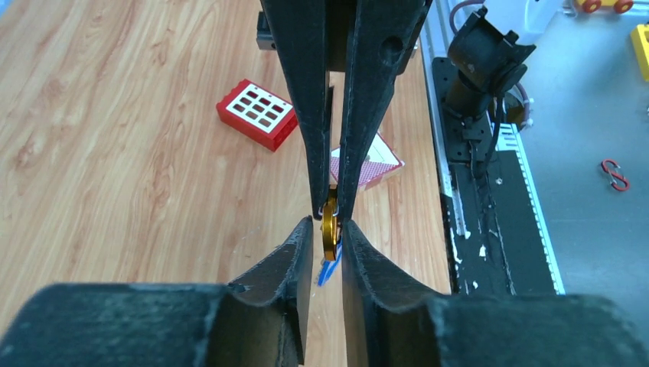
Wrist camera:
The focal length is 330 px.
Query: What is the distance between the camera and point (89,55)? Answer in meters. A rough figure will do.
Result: around 0.52 m
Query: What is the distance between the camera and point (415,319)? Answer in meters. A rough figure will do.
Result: around 0.04 m
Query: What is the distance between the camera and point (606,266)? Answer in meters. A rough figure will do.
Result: around 0.41 m
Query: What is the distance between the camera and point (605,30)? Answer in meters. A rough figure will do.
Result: around 0.61 m
